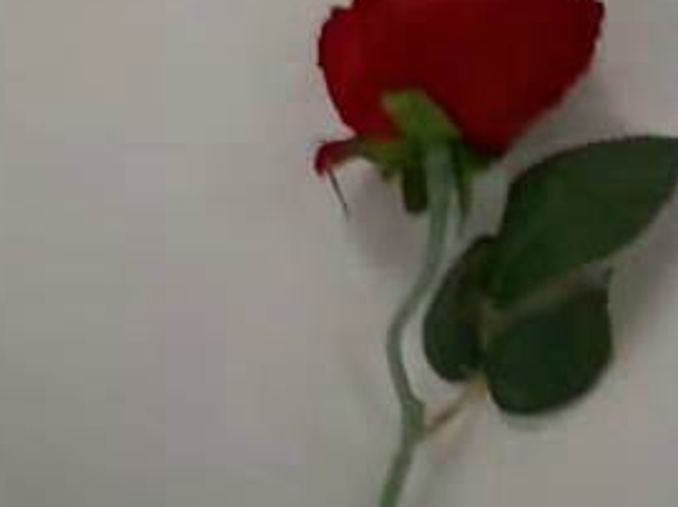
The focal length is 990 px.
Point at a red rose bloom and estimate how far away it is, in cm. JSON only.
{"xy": [493, 38], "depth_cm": 27.8}
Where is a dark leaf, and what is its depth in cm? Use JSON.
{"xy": [556, 217], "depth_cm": 28.2}
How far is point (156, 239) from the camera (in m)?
0.391
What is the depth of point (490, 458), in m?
0.300
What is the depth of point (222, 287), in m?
0.368
